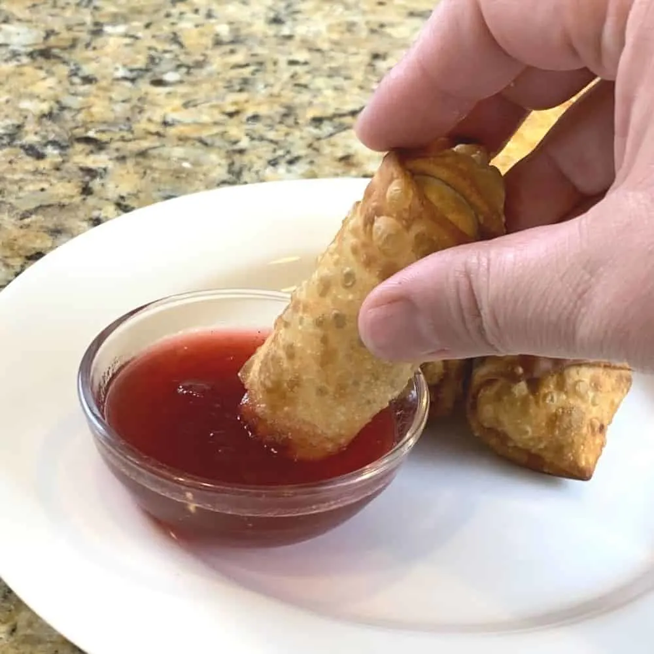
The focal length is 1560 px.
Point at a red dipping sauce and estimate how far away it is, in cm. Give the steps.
Location: (222, 445)
Opposite edges: (109, 380), (358, 511)
Apparent span = √((358 − 109)² + (511 − 380)²) = 281 px
Actual span ≈ 7.0 cm
Distance from the camera = focal length × actual span ÷ apparent span = 1560 × 7.0 ÷ 281 = 38.9 cm
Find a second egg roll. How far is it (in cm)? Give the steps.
Location: (547, 411)
Opposite edges: (467, 404), (613, 416)
Apparent span = √((613 − 467)² + (416 − 404)²) = 146 px
Actual span ≈ 3.9 cm
Distance from the camera = focal length × actual span ÷ apparent span = 1560 × 3.9 ÷ 146 = 41.7 cm
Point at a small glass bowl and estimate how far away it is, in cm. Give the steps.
Location: (227, 498)
Opposite edges: (86, 352), (358, 511)
Apparent span = √((358 − 86)² + (511 − 352)²) = 315 px
Actual span ≈ 7.5 cm
Distance from the camera = focal length × actual span ÷ apparent span = 1560 × 7.5 ÷ 315 = 37.1 cm
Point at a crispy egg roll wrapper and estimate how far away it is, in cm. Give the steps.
Location: (326, 307)
Opposite edges: (273, 441), (464, 145)
Apparent span = √((464 − 273)² + (441 − 145)²) = 352 px
Actual span ≈ 8.5 cm
Distance from the camera = focal length × actual span ÷ apparent span = 1560 × 8.5 ÷ 352 = 37.7 cm
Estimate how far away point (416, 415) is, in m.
0.399
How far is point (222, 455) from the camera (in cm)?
38.2
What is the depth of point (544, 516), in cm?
40.3
